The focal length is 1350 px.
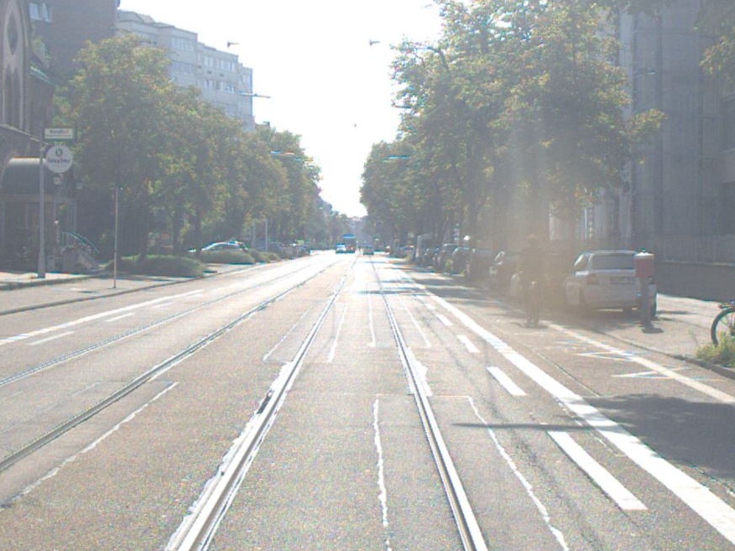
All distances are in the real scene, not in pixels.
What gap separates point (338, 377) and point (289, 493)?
7198mm

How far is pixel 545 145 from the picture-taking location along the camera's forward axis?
3799 cm

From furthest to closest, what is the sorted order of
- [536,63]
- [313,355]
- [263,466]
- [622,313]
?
[536,63], [622,313], [313,355], [263,466]

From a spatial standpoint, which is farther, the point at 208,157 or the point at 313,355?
the point at 208,157

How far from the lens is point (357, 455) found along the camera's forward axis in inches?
384

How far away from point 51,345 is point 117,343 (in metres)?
0.97

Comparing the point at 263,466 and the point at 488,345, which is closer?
the point at 263,466

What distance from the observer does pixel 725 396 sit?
14298mm

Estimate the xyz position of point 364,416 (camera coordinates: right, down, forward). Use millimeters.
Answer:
(-27, 1188, 12042)

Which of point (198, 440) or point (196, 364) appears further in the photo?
point (196, 364)

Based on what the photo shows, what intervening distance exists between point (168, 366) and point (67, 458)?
737 centimetres

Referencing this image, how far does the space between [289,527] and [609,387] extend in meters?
7.90

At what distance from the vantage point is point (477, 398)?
43.4 ft

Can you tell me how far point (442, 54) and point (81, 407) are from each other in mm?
44589

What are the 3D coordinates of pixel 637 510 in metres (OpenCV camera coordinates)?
(1.55, 1.29, 7.84)

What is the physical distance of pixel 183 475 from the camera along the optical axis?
29.3 feet

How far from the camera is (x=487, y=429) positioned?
11398mm

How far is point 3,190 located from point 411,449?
147 feet

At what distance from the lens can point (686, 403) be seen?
1341 cm

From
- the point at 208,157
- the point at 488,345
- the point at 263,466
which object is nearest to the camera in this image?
the point at 263,466

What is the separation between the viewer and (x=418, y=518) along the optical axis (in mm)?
7619

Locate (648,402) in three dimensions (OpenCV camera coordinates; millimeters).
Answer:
(2788, 1207, 13468)

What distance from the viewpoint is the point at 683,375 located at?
1655 centimetres
